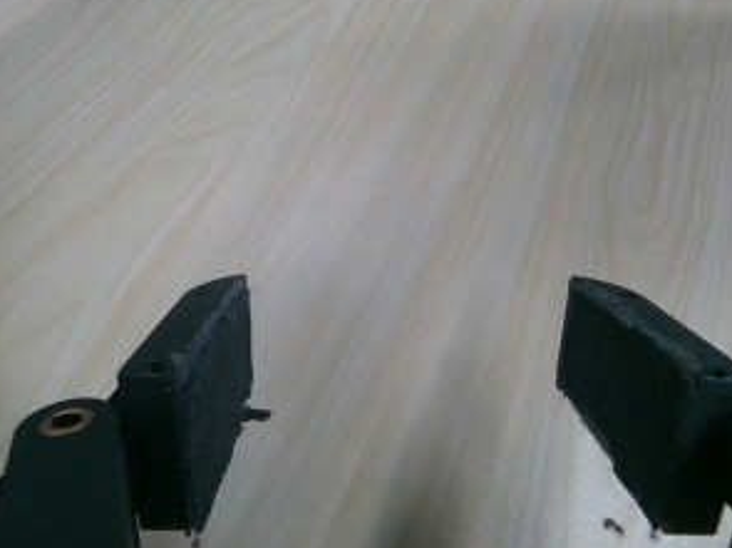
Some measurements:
1. depth from camera for pixel column 214, row 400
(in inches) Format: JSON
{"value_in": 3.3}
2. Does the camera see pixel column 524, row 541 from a shorter distance than pixel column 420, row 316? Format: JSON
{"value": true}
3. Kindly provide the distance between pixel column 214, row 400 and pixel column 678, row 122. (in inches) Format: JSON
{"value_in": 8.7}
